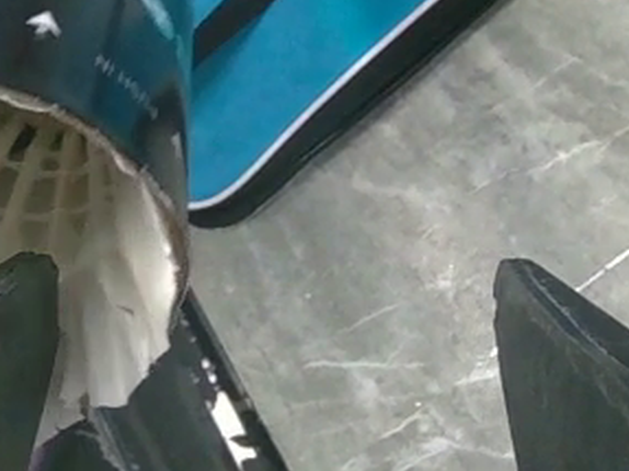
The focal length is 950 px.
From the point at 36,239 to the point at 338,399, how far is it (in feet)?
0.760

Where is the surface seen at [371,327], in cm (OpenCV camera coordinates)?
(2.2, 3.5, 37.7)

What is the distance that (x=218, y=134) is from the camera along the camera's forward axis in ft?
1.313

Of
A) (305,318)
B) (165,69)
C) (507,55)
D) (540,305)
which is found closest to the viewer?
(540,305)

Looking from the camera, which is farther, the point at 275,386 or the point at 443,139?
the point at 275,386

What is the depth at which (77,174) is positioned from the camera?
172 millimetres

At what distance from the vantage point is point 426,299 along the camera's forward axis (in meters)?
0.366

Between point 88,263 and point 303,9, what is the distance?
24.9 cm

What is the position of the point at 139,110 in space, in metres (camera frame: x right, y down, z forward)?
(-0.025, -0.018, 0.135)

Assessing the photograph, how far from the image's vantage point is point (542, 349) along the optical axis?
12.0cm

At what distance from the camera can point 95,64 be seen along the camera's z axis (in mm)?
131

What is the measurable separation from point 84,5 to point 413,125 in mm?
246

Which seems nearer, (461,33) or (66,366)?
(66,366)

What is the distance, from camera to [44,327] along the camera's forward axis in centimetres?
14.2

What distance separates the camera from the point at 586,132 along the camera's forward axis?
0.337 metres

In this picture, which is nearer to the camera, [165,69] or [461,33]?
[165,69]

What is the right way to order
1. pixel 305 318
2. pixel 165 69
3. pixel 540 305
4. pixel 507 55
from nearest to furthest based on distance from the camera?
1. pixel 540 305
2. pixel 165 69
3. pixel 507 55
4. pixel 305 318

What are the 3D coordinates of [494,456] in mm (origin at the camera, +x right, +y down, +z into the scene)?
(64, 79, 349)

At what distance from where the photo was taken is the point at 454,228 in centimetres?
36.1

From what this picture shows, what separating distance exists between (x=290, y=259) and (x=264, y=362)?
0.045 meters

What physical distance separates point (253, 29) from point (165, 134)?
269 mm

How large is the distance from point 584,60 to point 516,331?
226 mm

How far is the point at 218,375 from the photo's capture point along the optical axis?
415 millimetres
